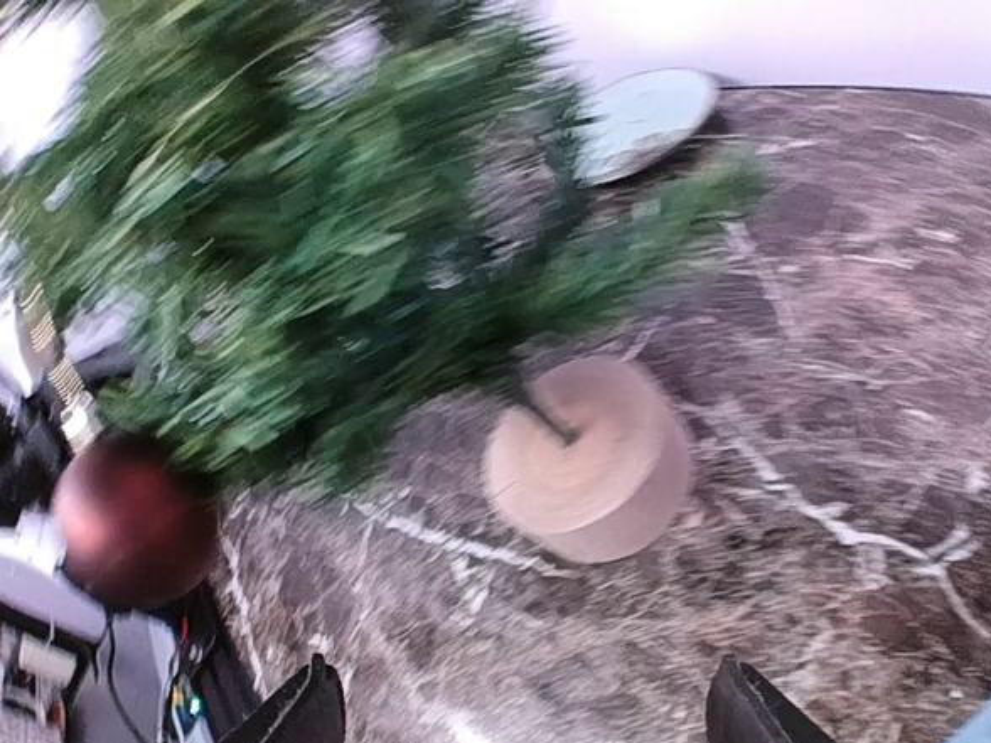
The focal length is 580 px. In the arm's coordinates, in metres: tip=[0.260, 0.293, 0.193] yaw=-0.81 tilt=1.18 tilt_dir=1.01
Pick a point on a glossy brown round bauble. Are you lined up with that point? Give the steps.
Glossy brown round bauble: at (137, 521)
Where the gripper would land if lowered vertically: (742, 738)
Error right in the picture ≈ -0.087 m
Error up in the picture ≈ 0.035 m
Picture right, in the arm's axes = (cos(yaw), sin(yaw)) = (cos(-0.81), sin(-0.81)) = (0.689, -0.724)
Picture up, in the arm's axes = (-sin(yaw), cos(yaw)) = (0.724, 0.689)
Move = error right × picture right + error up × picture up = -0.087 × (0.689, -0.724) + 0.035 × (0.724, 0.689) = (-0.035, 0.087) m
New position = tip + move = (0.260, 0.293) + (-0.035, 0.087) = (0.225, 0.380) m
Length of the move = √((-0.035)² + 0.087²) = 0.094 m
Lined up (within 0.02 m)? 0.094 ≥ 0.02, so no
